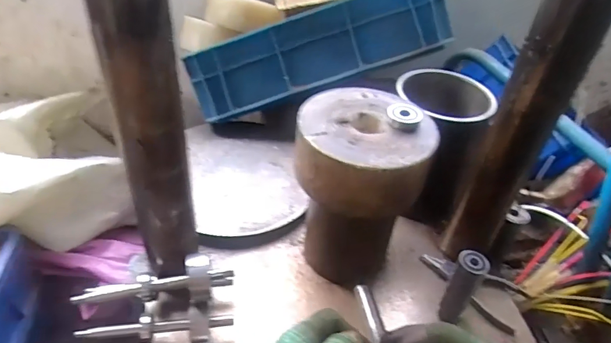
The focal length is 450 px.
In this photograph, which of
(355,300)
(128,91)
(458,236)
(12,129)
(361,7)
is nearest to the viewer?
(128,91)

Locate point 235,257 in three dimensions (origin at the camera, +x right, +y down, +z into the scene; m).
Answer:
(-0.093, 0.115, 0.597)

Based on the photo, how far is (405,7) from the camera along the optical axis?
2.295 feet

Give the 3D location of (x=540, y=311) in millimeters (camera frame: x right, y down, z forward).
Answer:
(347, 207, 660)

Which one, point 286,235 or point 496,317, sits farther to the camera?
point 286,235

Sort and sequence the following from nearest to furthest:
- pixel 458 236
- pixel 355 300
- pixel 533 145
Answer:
pixel 533 145
pixel 355 300
pixel 458 236

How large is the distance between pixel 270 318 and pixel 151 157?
247 millimetres

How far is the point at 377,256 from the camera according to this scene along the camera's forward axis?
599 mm

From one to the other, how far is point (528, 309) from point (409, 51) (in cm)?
42.8

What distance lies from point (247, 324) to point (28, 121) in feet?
2.045

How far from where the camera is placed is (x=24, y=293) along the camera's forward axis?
80.3cm

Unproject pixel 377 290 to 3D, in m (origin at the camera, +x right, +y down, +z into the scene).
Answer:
(0.094, 0.154, 0.579)

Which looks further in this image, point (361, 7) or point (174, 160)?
point (361, 7)

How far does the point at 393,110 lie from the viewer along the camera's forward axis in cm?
48.4

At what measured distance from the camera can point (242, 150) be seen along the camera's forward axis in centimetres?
74.0

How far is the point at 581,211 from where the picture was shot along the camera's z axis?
0.693 metres

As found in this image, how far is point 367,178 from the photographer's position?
43.0 cm

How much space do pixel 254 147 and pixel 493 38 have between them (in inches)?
21.48

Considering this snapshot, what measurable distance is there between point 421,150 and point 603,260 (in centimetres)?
39.0

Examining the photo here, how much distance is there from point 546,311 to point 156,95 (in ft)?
2.027

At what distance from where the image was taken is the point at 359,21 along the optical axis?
71.2cm

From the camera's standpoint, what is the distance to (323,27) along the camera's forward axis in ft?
2.366
